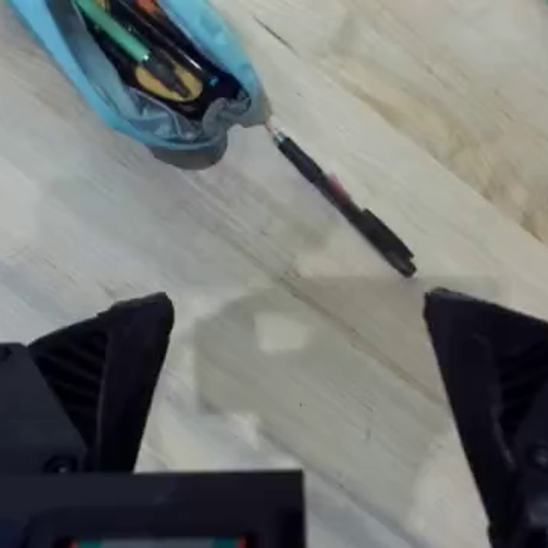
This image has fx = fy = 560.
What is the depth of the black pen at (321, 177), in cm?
38.3
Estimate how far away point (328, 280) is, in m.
0.386
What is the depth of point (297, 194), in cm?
38.5
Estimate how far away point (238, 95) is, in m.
0.341
